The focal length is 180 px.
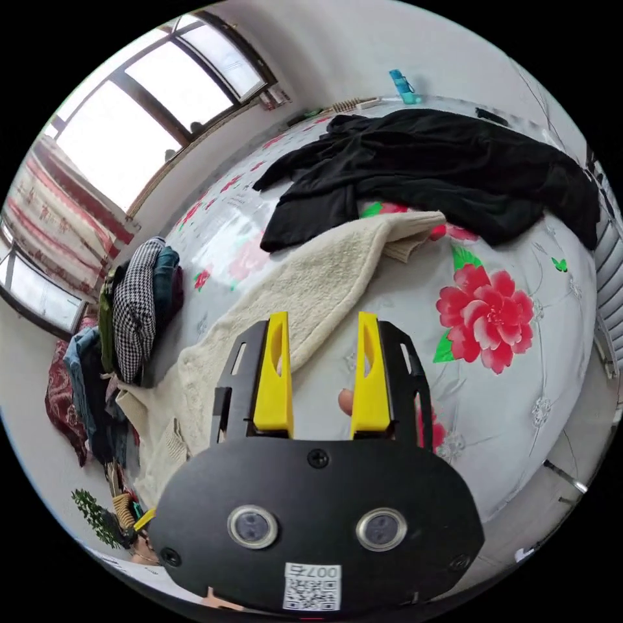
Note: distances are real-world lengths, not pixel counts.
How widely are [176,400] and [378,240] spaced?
0.47 metres

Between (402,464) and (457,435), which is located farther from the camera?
(457,435)

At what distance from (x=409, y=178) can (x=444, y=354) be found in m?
0.29

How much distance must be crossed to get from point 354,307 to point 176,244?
1.04 m

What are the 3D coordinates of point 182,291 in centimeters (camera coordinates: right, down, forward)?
(-39.6, -7.9, 46.9)

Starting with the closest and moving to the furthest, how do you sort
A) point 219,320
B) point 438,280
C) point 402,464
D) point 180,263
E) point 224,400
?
1. point 402,464
2. point 224,400
3. point 438,280
4. point 219,320
5. point 180,263

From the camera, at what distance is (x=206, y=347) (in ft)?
1.05

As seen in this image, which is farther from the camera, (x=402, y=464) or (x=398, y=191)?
(x=398, y=191)

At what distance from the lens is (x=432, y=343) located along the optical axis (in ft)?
0.57

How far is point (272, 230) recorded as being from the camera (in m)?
0.35

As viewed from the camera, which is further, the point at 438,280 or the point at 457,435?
the point at 438,280

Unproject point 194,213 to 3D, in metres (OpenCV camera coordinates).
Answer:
(-0.747, -0.657, 0.901)

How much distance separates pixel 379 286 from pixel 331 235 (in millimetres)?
101

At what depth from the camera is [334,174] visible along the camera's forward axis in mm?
326

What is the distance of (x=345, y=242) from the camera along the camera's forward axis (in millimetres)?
229

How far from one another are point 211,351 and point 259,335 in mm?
278

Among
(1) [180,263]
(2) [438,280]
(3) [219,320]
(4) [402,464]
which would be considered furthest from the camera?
(1) [180,263]

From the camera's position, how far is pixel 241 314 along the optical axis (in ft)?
1.00

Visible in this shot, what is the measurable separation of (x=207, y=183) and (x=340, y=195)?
4.709 feet

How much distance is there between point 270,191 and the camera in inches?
19.64

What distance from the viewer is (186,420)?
269 mm

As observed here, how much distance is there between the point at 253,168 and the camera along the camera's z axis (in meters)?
0.75

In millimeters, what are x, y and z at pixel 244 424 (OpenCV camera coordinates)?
(-25, 41, 59)
